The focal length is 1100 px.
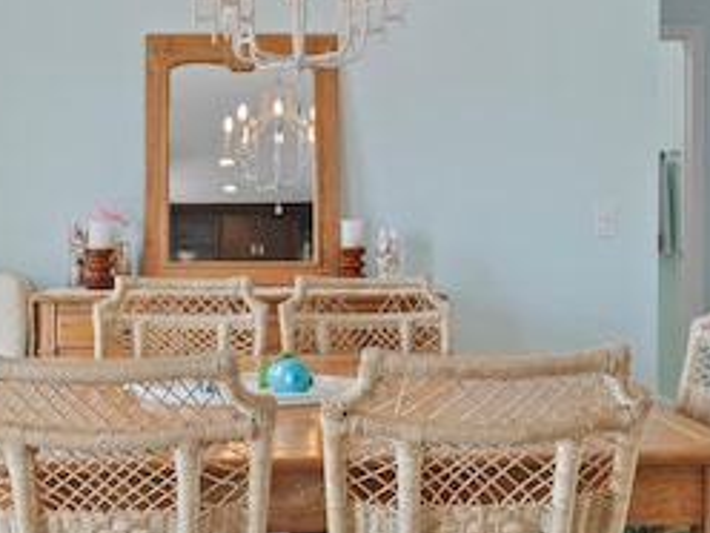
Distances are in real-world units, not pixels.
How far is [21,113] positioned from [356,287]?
72.4 inches

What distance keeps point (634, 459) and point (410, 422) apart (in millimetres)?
379

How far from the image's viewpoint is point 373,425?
1.64 meters

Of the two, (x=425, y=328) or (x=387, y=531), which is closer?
(x=387, y=531)

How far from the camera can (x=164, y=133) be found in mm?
4293

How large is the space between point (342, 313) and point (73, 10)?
189 centimetres

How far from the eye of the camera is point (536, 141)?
14.6 feet

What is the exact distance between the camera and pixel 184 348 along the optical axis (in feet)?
10.2

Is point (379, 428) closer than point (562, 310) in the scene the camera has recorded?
Yes

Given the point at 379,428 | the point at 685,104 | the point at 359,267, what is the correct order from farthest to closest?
the point at 685,104, the point at 359,267, the point at 379,428

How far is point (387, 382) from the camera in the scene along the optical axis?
168 cm

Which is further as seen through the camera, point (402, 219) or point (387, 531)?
point (402, 219)

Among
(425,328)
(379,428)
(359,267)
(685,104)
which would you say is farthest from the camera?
(685,104)

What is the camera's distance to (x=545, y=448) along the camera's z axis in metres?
1.70

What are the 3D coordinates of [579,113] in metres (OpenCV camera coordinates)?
(0.89, -0.61, 4.45)

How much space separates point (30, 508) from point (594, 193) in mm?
3269

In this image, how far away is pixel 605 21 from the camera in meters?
4.44

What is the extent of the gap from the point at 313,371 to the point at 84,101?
6.69 feet

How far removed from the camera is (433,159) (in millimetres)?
4415

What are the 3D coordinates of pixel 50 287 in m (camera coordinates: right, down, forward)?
(-1.21, 0.08, 4.31)

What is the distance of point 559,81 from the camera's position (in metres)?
4.44

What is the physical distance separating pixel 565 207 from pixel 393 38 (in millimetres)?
962

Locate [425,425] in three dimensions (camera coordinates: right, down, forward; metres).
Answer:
(0.10, 0.23, 1.64)
